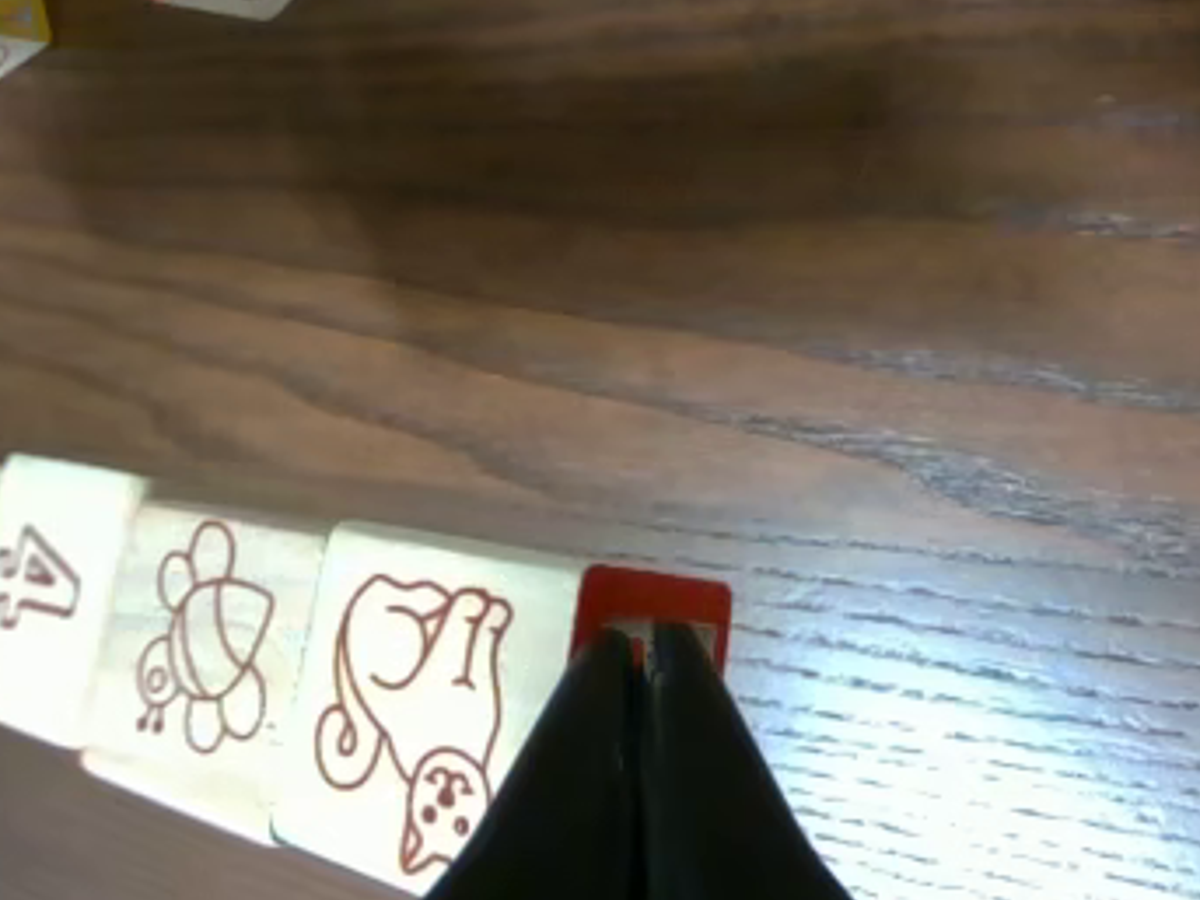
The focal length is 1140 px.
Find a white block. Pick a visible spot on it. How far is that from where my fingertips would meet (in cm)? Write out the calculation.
Where the fingertips would meet: at (605, 721), depth: about 9.5 cm
White block: at (26, 653), depth: about 12.7 cm
Ahead = object depth - fingertip depth = 12.7 - 9.5 = 3.2 cm
Right of the fingertips: about -6.5 cm
Down from the fingertips: about 0.5 cm
Straight-line distance = sqrt(ahead^2 + right^2 + down^2) = sqrt(3.2^2 + (-6.5)^2 + 0.5^2) = 7.3 cm
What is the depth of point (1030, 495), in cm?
17.4
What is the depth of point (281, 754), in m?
0.107
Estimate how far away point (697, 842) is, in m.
0.063
